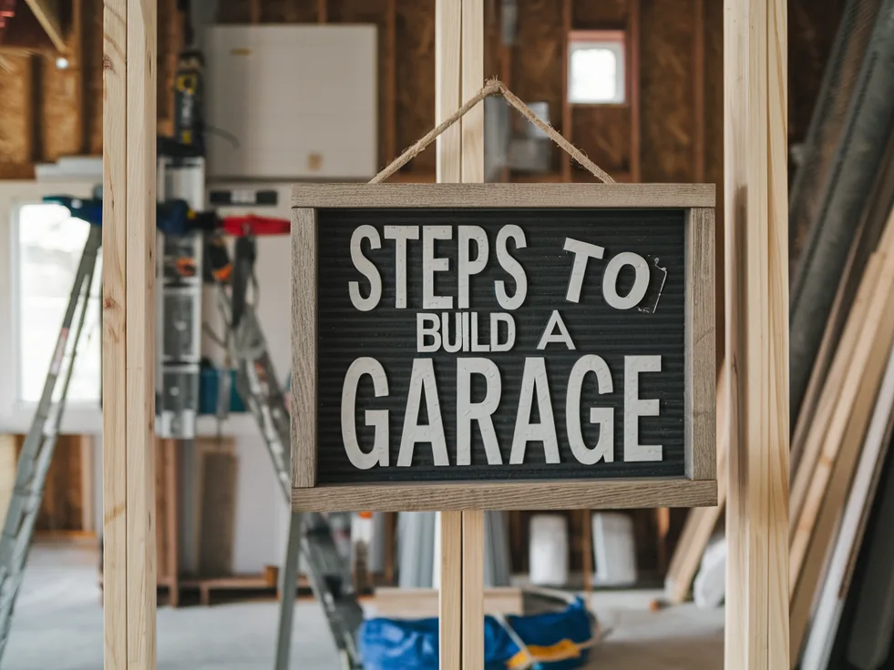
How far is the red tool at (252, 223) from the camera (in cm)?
293.3
